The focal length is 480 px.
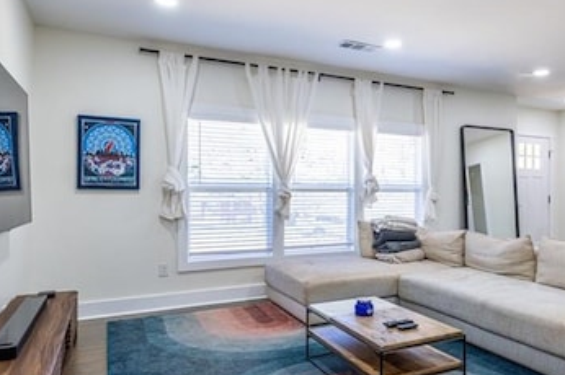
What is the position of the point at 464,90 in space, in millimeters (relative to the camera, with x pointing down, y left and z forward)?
(-1321, -2497, 6237)

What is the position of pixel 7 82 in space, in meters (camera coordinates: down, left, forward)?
(-0.57, 1.48, 2.88)

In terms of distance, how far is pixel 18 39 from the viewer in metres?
3.76

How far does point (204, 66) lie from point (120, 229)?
1793 millimetres

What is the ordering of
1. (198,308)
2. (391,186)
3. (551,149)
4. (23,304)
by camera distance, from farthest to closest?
(551,149)
(391,186)
(198,308)
(23,304)

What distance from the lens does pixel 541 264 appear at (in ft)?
11.4

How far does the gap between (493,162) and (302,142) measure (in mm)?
2930

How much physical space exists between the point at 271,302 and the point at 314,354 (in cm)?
157

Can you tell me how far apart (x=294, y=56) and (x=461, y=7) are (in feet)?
6.51

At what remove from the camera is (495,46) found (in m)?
4.37

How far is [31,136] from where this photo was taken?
4.44 meters

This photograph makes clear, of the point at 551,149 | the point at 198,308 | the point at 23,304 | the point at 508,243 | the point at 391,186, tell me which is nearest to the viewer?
the point at 23,304

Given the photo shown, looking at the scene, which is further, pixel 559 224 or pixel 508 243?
pixel 559 224

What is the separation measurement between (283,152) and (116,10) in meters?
2.01

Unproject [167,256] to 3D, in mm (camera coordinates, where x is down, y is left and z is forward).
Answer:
(679, 1077, 4824)

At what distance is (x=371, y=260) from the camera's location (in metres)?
4.91

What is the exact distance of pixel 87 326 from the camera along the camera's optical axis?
14.1ft

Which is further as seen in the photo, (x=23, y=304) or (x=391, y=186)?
(x=391, y=186)

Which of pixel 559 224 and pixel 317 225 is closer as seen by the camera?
pixel 317 225

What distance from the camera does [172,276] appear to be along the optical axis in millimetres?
4851

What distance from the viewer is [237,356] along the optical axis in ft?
11.1

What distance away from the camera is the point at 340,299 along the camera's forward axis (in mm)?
4026

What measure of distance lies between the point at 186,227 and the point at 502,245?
9.80ft
